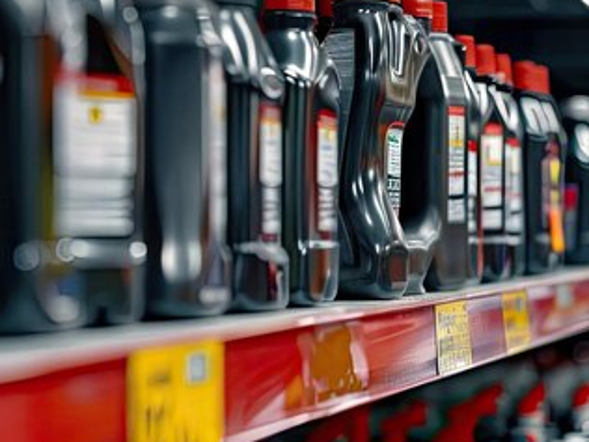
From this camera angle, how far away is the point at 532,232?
74.5 inches

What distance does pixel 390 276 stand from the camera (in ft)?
4.16

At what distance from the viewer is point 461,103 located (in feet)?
4.91

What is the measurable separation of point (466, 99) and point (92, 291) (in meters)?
0.79

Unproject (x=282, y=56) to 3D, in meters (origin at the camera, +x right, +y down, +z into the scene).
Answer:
(-0.01, -0.13, 1.12)

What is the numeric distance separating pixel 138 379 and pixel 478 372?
1.99 metres

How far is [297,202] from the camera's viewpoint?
43.3 inches

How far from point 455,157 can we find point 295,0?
39 cm

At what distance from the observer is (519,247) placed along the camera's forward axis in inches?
70.5

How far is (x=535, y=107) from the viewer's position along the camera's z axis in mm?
1948

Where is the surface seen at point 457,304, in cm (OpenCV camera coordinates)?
(15, 8, 133)

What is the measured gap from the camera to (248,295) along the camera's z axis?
0.99 m

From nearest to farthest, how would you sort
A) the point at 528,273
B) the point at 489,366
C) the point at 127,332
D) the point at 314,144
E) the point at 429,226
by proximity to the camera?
the point at 127,332, the point at 314,144, the point at 429,226, the point at 528,273, the point at 489,366

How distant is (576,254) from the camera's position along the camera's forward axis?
2220mm

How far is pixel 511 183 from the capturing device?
173cm

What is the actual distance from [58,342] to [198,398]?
10 centimetres

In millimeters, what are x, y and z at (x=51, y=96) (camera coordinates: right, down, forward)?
(-123, -63, 745)

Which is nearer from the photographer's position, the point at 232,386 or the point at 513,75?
the point at 232,386

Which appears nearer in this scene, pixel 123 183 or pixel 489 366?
pixel 123 183

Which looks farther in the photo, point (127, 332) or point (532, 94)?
point (532, 94)

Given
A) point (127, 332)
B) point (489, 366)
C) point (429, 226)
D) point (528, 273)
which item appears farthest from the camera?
point (489, 366)

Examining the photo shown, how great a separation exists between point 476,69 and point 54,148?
105 cm

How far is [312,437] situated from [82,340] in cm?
114
